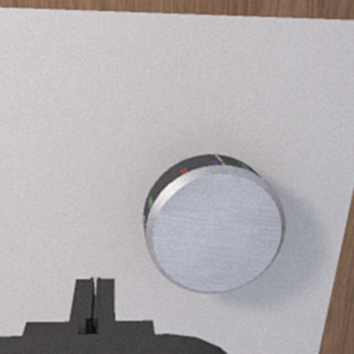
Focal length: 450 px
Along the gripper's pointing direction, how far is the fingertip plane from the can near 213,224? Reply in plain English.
Measured along the approach axis, the fingertips are short of the can near 213,224 by 10.2 cm.
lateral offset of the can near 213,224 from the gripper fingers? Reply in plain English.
Lining my fingers up with the can near 213,224 takes a sideways move of 6.5 cm right.
